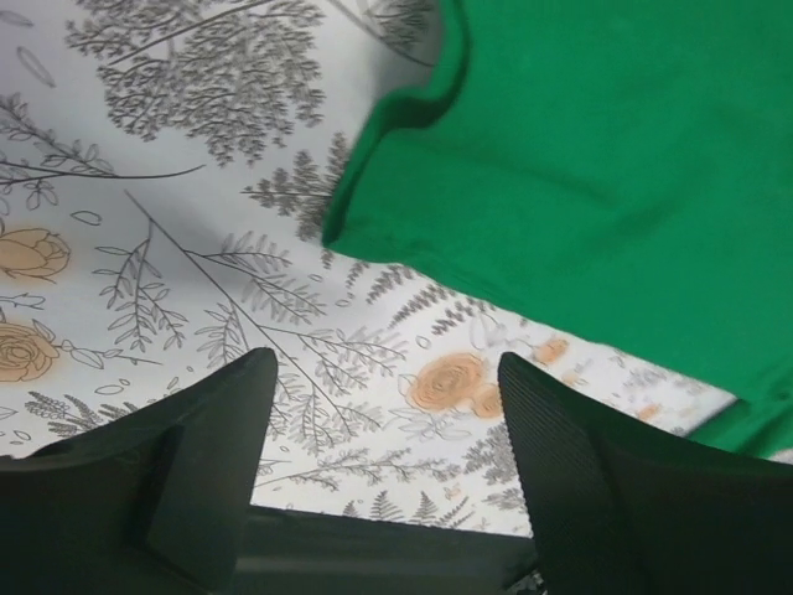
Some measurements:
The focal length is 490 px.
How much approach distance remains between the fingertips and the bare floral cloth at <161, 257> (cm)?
2.3 centimeters
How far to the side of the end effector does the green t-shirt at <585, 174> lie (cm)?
Right by 7.4 centimeters
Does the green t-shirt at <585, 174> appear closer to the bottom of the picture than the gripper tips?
No
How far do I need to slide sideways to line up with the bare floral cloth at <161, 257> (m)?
Left by 0.068 meters
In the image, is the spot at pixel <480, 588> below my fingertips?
Yes
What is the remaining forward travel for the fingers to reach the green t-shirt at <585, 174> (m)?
0.069 meters
